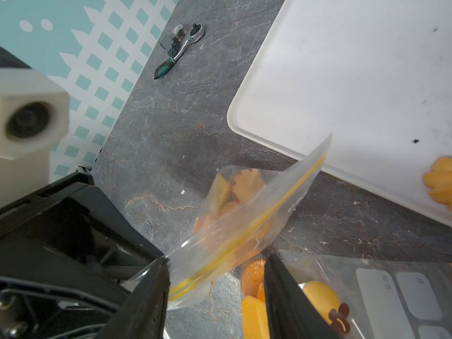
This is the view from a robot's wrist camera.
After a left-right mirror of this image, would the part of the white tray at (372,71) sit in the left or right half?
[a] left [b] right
[a] left
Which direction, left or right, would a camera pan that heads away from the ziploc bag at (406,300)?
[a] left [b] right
[a] left
